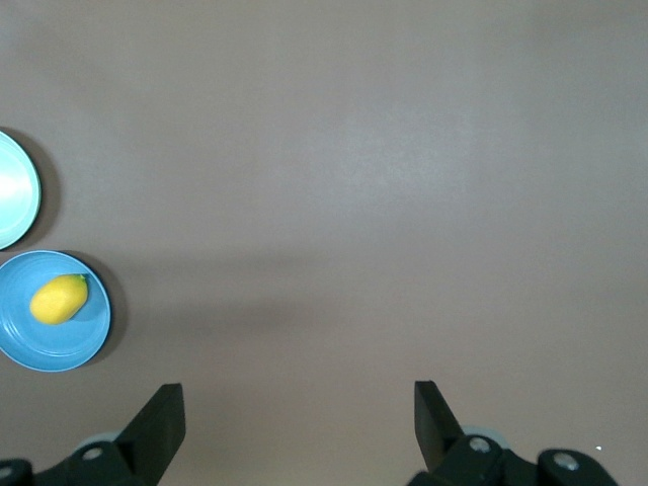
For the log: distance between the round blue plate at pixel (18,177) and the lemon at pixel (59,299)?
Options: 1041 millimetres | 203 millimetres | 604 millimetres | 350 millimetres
203 millimetres
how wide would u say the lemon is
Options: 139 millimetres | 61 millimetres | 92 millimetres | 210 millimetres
61 millimetres
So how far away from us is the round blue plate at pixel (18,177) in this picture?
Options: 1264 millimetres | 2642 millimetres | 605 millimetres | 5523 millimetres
605 millimetres
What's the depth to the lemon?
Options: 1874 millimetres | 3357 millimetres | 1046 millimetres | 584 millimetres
584 millimetres
